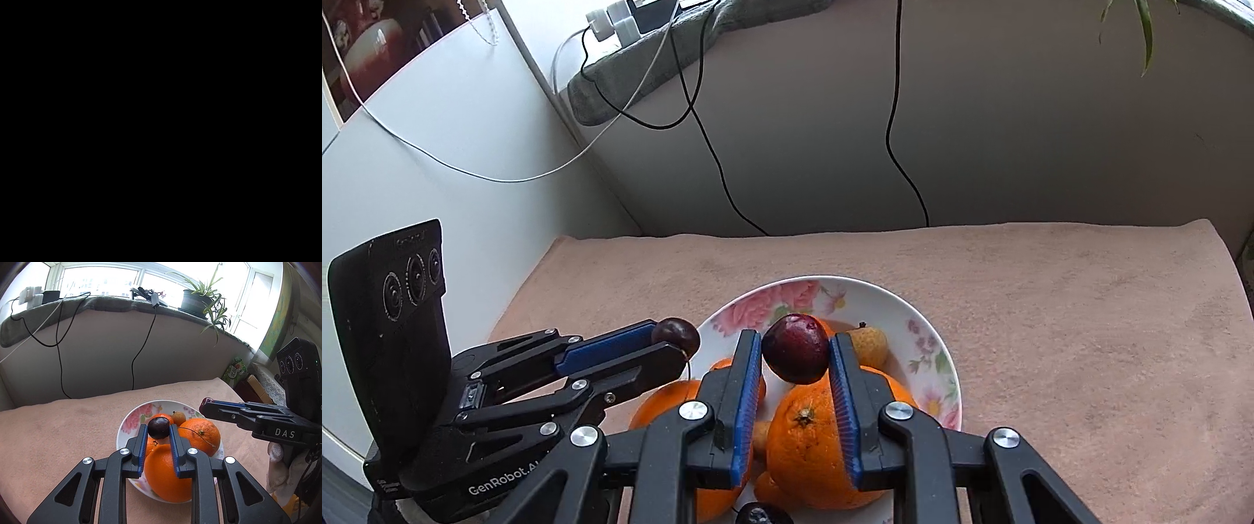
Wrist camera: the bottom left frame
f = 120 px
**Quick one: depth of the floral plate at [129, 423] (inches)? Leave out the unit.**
7.2

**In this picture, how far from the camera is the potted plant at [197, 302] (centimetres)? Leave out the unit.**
38.1

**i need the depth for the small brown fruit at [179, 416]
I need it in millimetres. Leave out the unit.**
207

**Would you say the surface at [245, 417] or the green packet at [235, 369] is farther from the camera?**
green packet at [235, 369]

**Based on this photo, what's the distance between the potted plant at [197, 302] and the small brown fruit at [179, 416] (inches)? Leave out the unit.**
18.4

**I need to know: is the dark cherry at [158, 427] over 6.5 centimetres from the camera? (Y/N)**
Y

